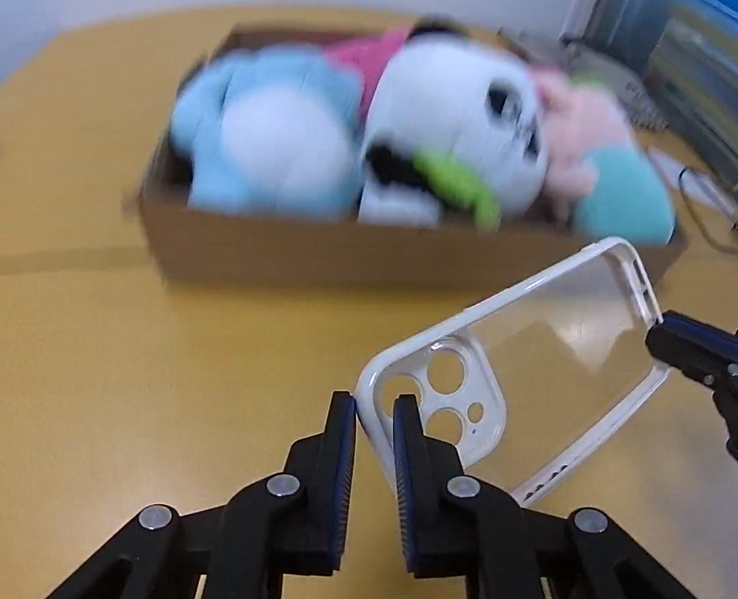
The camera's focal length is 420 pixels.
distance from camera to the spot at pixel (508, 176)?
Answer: That's 273 mm.
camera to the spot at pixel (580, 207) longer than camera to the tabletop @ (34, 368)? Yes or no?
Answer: Yes.
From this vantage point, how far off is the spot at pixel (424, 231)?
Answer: The depth is 238 mm.
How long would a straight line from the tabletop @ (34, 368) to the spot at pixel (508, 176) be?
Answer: Roughly 364 mm.
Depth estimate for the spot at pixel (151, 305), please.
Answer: Maybe 263 mm.
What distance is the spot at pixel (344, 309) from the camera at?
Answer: 286 mm.
